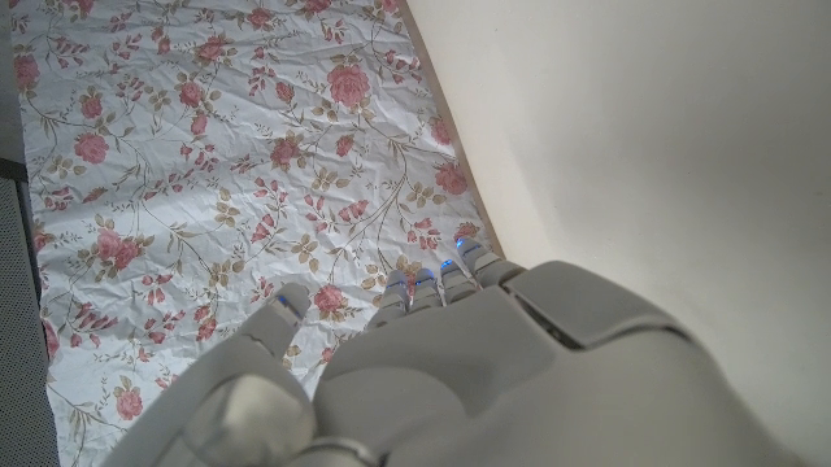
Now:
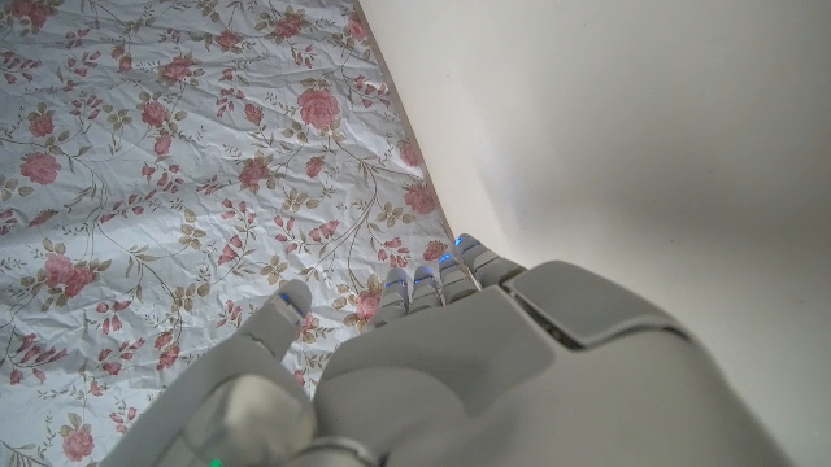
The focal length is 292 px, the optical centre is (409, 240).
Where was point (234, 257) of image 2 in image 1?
[266, 235]
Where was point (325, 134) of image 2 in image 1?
[354, 112]
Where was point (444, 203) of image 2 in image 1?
[479, 182]
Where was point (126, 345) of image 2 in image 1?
[169, 316]
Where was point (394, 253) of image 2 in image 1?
[424, 235]
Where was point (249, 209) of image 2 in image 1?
[281, 188]
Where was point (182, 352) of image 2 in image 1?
[219, 325]
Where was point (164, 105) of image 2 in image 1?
[200, 85]
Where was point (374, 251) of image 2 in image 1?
[404, 232]
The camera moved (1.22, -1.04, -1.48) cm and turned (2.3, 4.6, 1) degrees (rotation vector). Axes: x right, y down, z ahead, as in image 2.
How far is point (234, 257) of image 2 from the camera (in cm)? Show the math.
Match in image 1: (266, 235)
Lens distortion: small
Corrected for the turn = (266, 235) rotated by (-2.3, -4.6, -1) degrees = (236, 250)
Parallax in y = 250 - 257 = -7 px, too small to triangulate
Depth ~ 52.9 cm
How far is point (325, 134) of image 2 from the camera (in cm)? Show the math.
Match in image 1: (354, 112)
Lens distortion: small, but non-square pixels can throw off triangulation
Depth ~ 59.2 cm
